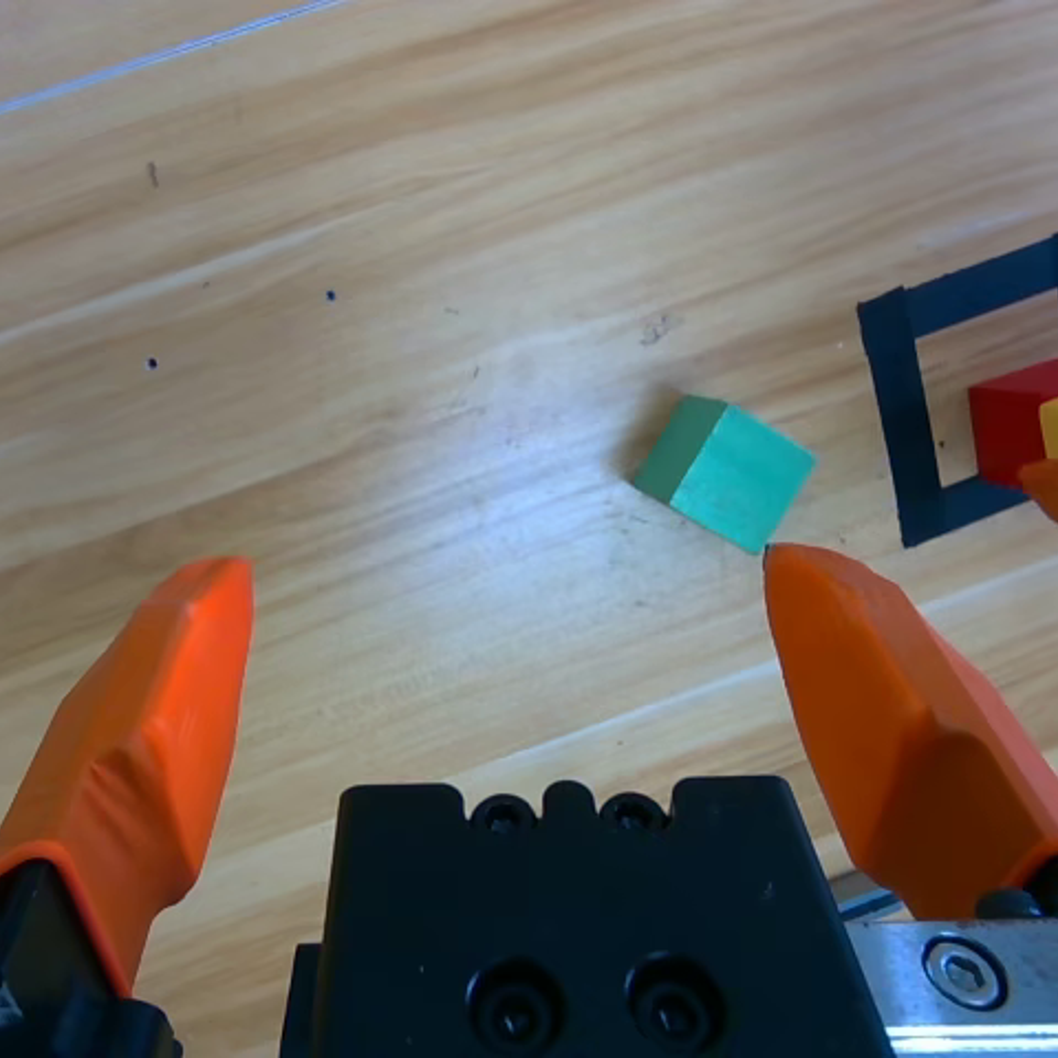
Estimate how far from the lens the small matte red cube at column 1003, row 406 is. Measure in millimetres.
Estimated at 327 millimetres.
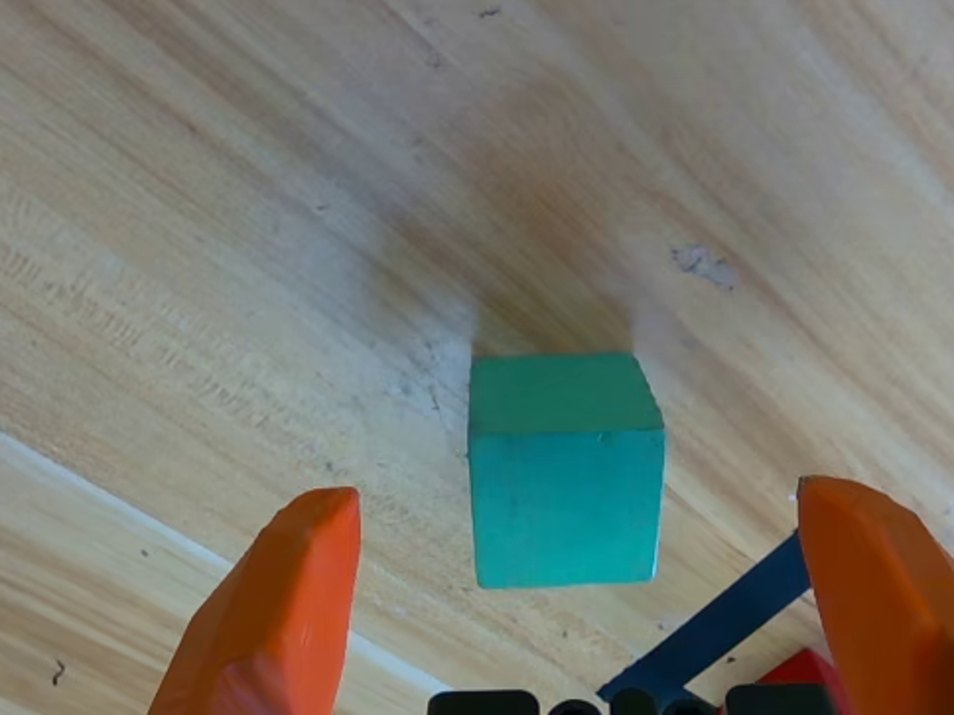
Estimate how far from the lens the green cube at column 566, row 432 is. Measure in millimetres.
Estimated at 157 millimetres.
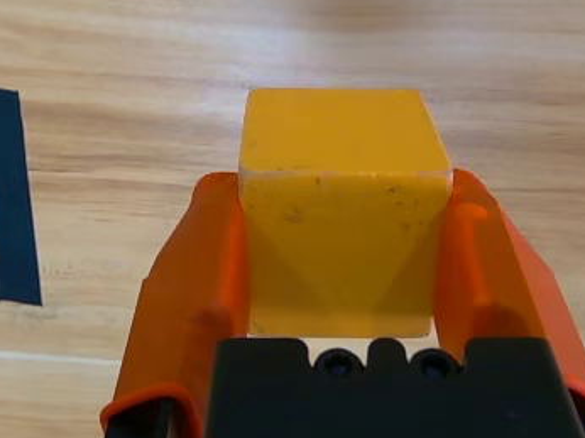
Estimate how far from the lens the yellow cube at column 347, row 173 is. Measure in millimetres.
Estimated at 123 millimetres.
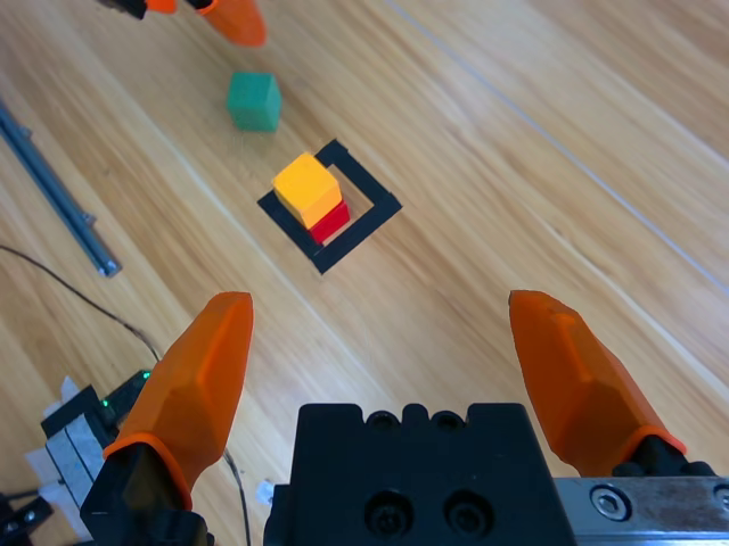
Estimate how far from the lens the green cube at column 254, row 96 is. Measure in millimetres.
Estimated at 425 millimetres.
